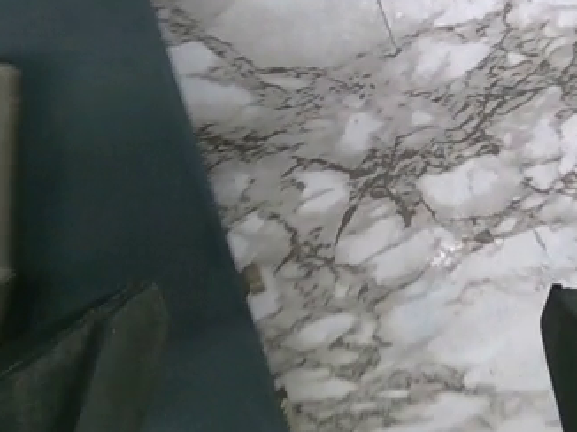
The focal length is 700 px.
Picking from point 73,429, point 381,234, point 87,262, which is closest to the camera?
point 73,429

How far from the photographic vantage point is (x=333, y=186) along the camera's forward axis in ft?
0.798

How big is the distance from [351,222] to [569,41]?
0.347ft

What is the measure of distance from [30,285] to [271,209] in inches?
3.27

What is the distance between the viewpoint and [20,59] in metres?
0.178

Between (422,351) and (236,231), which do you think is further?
(422,351)

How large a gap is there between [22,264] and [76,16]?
0.064m

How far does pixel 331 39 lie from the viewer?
0.233 metres

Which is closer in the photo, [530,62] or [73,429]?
[73,429]

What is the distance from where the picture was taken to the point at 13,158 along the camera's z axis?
6.30 inches

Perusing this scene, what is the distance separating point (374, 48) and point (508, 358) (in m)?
0.132

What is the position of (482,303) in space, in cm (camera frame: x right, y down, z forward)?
(7.5, 3.4, 26.2)

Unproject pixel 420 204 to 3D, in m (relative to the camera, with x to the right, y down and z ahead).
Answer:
(0.048, -0.004, 0.250)

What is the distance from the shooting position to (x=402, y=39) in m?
0.237

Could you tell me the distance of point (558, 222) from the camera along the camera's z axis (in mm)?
260

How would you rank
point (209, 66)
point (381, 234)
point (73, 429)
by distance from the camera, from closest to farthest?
point (73, 429)
point (209, 66)
point (381, 234)

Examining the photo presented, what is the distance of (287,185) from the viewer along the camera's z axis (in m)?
0.241

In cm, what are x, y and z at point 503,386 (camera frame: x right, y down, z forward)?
(8.6, 6.9, 27.0)

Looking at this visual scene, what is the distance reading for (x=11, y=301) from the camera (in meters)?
0.172

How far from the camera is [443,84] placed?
0.795ft

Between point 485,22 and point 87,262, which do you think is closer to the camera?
point 87,262

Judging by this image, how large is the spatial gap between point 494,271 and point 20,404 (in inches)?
7.75

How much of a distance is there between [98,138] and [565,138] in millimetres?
169
